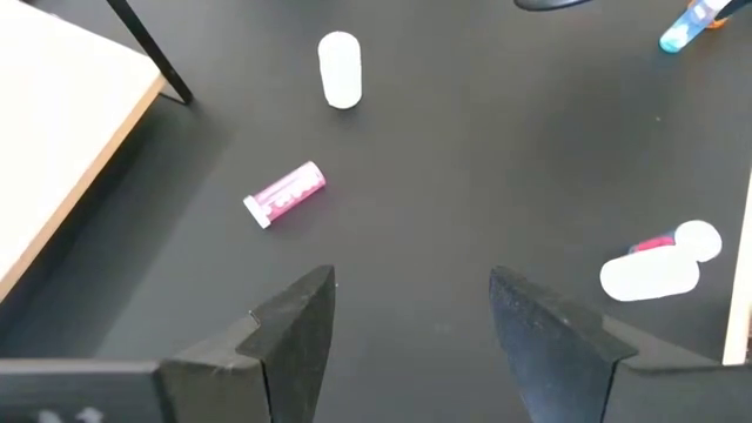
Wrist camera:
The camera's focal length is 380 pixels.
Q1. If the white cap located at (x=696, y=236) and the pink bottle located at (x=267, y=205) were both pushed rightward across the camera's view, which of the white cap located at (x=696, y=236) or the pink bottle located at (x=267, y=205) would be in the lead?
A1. the white cap

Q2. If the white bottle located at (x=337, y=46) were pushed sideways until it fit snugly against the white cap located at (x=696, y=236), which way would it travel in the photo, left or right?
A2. right

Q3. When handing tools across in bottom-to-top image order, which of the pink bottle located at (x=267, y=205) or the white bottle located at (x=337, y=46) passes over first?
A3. the pink bottle

